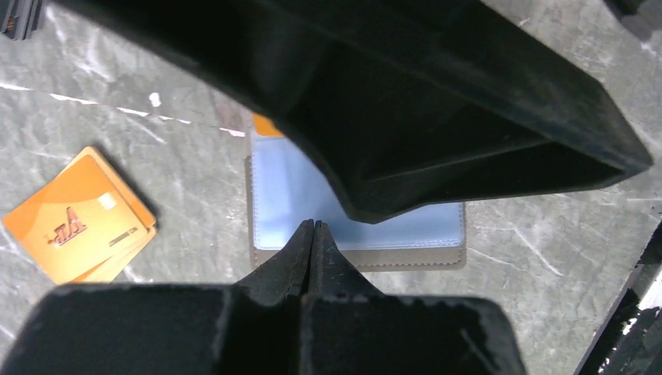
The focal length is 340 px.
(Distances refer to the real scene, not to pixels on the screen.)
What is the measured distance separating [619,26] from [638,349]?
16.4cm

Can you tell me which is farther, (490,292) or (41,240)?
(41,240)

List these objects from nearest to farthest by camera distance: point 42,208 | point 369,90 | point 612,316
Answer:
point 369,90
point 612,316
point 42,208

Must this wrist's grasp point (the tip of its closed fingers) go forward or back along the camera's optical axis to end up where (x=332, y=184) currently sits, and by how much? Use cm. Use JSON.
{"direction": "back", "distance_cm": 5.9}

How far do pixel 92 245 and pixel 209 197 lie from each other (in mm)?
83

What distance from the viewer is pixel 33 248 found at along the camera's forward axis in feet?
0.69

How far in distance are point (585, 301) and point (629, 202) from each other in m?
0.06

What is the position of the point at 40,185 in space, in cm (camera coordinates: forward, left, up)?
(20.3, 17.6, 0.2)

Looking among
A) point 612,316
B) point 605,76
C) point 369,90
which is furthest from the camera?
point 612,316

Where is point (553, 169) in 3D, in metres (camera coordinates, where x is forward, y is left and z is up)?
(0.066, -0.044, 0.004)

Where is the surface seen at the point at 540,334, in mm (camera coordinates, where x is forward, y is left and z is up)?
(185, -117, -81)

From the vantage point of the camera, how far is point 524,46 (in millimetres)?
48

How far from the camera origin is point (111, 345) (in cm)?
3.0

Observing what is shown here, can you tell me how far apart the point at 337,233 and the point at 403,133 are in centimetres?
8.4

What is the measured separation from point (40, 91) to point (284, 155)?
14.9cm

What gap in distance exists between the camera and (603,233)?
162 mm

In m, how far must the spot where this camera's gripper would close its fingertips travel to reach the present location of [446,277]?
0.08

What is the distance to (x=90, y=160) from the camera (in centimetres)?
18.4

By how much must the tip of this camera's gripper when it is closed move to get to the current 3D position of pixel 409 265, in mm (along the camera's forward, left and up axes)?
(3, -42, -17)

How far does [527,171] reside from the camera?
7.1 centimetres

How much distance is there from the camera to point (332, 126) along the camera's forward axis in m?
0.07

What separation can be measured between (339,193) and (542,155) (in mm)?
50

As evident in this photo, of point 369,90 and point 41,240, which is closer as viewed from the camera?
point 369,90

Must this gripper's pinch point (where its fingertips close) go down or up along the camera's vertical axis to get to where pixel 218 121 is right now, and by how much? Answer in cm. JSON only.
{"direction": "up", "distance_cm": 5.2}

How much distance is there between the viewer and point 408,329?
0.03 meters

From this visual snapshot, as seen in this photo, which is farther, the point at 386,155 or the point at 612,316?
the point at 612,316

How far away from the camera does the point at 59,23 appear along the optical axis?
0.17 meters
